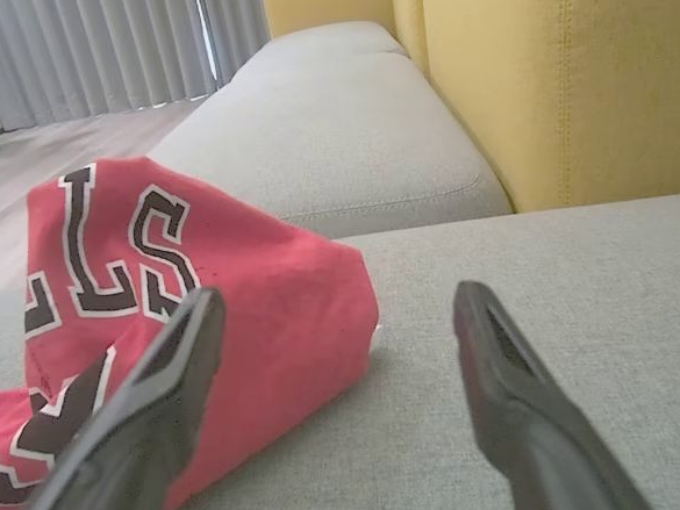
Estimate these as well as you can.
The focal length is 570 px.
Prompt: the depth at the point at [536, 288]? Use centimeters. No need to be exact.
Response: 33 cm.

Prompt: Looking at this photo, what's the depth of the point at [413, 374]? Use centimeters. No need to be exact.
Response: 28 cm.

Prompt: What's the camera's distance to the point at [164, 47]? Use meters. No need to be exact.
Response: 3.66 m.

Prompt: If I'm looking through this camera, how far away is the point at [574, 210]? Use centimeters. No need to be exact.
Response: 46 cm.

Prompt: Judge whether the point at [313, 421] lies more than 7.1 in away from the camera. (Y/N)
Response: Y.

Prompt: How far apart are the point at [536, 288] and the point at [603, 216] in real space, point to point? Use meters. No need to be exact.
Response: 0.13 m.

